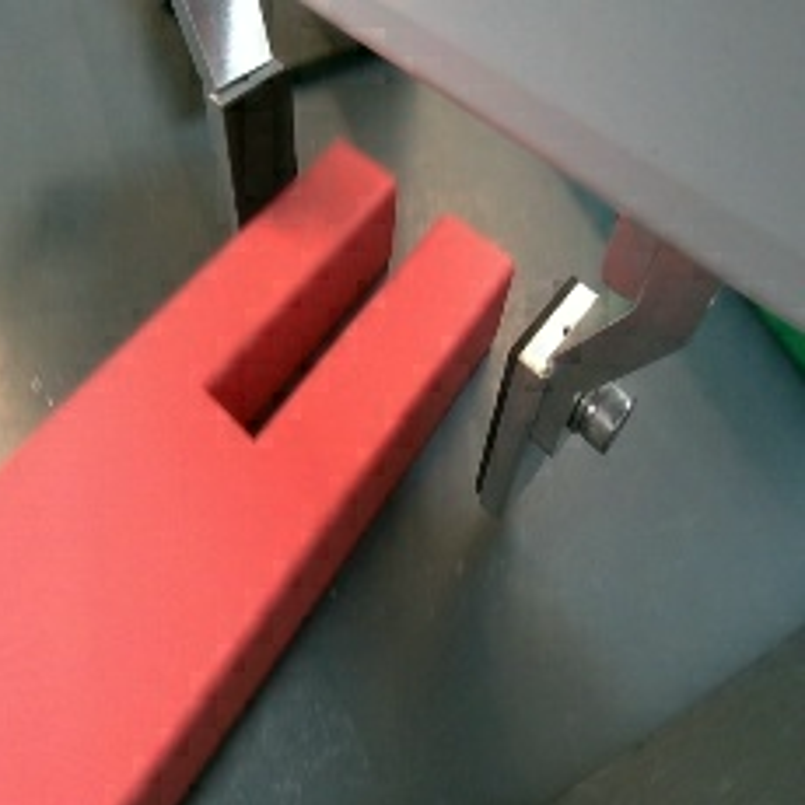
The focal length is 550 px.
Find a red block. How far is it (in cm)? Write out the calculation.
Location: (89, 631)
Opposite edges: (39, 435), (301, 615)
Apparent span = √((301 - 39)² + (615 - 435)²) = 318 px
Physical span ≈ 6.5 cm
Depth = focal length × physical span / apparent span = 550 × 6.5 / 318 = 11.2 cm
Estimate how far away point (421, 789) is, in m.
0.115
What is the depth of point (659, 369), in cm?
16.1
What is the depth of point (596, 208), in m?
0.190
